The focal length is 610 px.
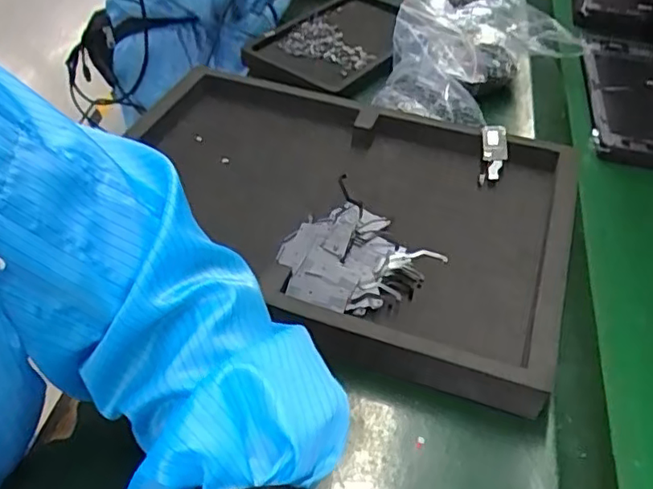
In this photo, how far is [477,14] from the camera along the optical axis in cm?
76.5

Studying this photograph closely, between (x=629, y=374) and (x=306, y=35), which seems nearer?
(x=629, y=374)

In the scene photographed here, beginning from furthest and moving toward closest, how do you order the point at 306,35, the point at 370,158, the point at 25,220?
the point at 306,35, the point at 370,158, the point at 25,220

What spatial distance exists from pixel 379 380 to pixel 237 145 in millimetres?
308

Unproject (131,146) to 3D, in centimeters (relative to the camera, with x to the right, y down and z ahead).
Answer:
(-11.1, -5.6, 34.6)

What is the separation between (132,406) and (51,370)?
0.060 metres

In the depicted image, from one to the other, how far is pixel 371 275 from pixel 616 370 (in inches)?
8.15

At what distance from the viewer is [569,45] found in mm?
766

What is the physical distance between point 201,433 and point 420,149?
426 millimetres

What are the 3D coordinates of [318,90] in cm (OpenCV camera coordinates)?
(-0.9, -17.1, 67.2)

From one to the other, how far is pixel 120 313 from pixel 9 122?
0.329 ft

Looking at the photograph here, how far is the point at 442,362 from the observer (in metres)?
0.421

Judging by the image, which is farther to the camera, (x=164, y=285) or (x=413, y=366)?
(x=413, y=366)

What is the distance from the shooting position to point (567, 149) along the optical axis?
596 mm

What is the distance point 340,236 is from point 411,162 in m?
0.159

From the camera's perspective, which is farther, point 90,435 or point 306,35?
point 306,35

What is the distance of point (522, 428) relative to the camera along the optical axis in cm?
43.1

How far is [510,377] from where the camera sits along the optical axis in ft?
1.357

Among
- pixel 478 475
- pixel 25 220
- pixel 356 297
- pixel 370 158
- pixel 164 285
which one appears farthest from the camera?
pixel 370 158

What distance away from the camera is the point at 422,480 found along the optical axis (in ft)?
1.318

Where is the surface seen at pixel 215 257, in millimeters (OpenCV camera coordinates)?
(-62, 7, 338)

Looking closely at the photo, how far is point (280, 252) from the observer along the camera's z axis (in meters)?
0.521

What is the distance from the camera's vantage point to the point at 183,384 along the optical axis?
11.48 inches
